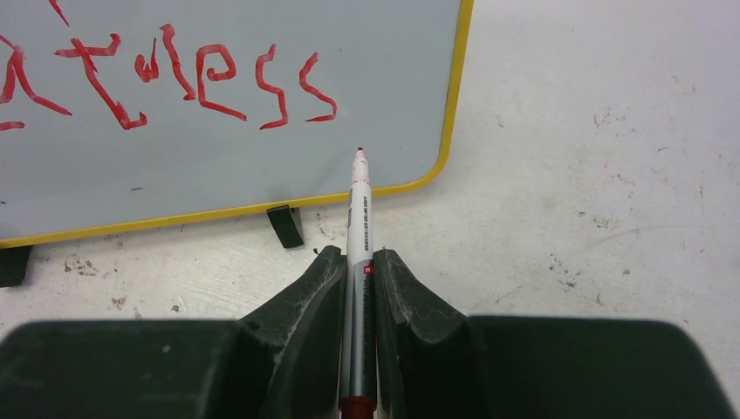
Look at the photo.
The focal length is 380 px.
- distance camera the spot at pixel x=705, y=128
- 11.9 inches
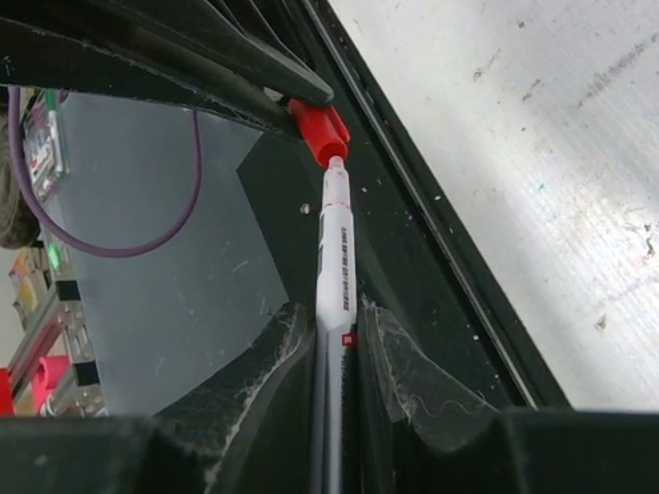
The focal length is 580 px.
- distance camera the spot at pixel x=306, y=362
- 4.4 inches
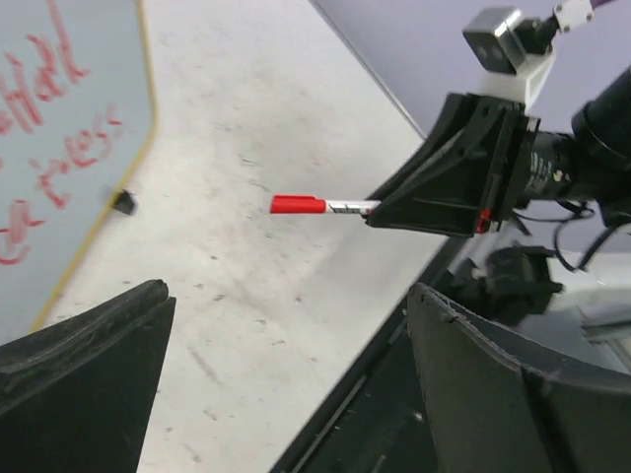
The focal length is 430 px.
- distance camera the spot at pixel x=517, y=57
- 11.7 inches
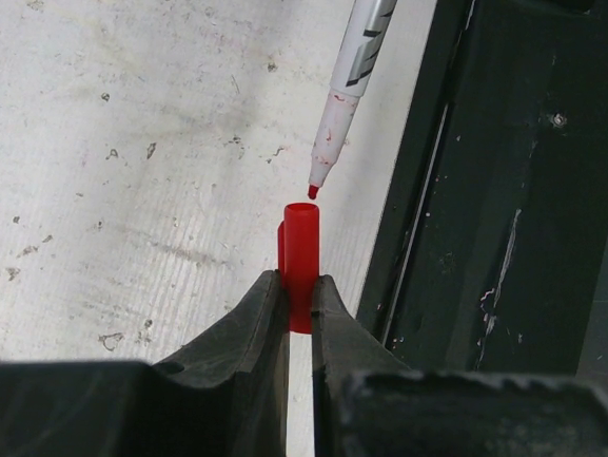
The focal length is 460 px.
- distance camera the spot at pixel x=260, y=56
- 12.0 inches
